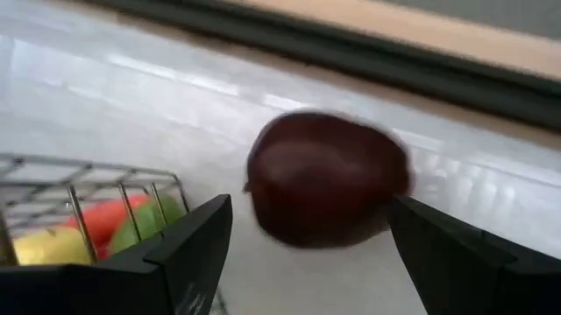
(1) Looking at this wrist-camera photo, should the end effector go up or down to be pointed right at the dark red apple?
Solution: up
(2) Guess how far the dark red apple is from the lens. Give it in inches. No need to be exact.
Solution: 4 inches
